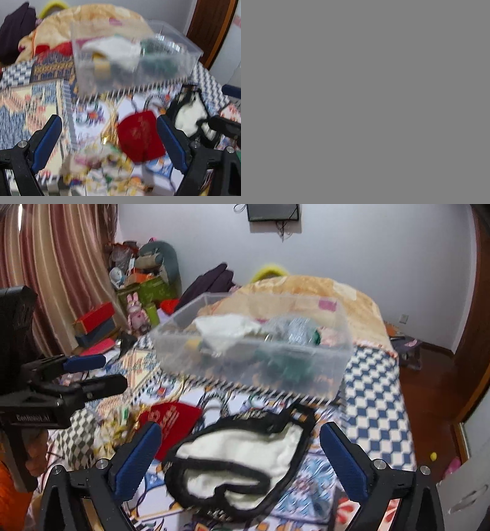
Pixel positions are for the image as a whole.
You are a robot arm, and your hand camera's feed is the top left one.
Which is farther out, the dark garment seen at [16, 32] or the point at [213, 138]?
The dark garment seen at [16, 32] sits farther back.
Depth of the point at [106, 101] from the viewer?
It's about 8.9 inches away.
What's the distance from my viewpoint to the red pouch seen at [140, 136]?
Somewhere near 6.8 inches.
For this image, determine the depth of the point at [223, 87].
About 7.4 inches from the camera.
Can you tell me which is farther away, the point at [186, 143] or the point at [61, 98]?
My answer is the point at [61, 98].
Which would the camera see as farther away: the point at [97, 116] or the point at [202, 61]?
The point at [202, 61] is deeper.
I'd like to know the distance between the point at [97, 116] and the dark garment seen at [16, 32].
roughly 28.3 inches
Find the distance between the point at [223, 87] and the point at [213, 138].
Around 3.7 inches, point to point.
